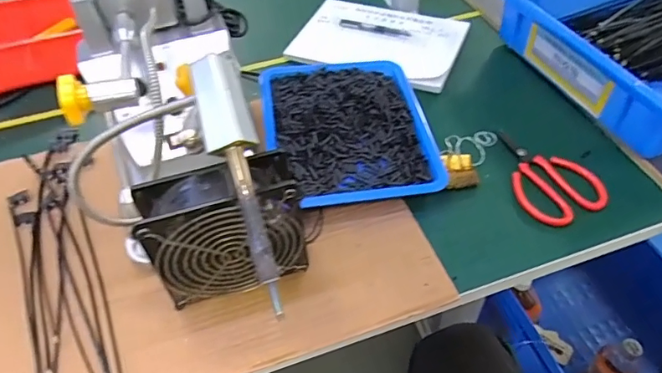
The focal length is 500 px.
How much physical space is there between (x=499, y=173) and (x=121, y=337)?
39.1 cm

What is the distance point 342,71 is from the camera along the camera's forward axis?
59.4 centimetres

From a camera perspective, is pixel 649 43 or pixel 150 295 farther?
pixel 649 43

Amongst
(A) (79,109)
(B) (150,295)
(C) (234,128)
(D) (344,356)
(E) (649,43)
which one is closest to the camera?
(C) (234,128)

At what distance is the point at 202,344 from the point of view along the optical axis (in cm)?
41.4

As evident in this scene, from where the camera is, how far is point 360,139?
549mm

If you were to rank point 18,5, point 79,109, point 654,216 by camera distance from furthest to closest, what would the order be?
1. point 18,5
2. point 654,216
3. point 79,109

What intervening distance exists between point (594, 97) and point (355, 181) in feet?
0.92

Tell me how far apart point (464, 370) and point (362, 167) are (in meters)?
0.28

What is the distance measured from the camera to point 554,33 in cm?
57.3

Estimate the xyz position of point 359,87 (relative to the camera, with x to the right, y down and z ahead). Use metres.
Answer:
(0.033, -0.114, 0.573)

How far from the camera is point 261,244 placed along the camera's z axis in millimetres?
329

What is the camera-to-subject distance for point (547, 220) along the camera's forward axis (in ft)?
1.56

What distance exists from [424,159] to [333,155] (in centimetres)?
9.5

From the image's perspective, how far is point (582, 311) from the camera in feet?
3.60

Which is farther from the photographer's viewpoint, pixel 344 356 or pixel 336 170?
pixel 344 356

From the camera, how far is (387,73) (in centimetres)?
61.3

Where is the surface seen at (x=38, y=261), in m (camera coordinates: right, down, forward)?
(-0.274, 0.070, 0.470)

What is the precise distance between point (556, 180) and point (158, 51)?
0.43 m

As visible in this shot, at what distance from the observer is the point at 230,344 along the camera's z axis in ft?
1.35

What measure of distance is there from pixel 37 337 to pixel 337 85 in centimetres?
38.5

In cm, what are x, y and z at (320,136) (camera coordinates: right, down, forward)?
(-1.1, -5.3, 53.2)

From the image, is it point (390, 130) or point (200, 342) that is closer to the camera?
point (200, 342)
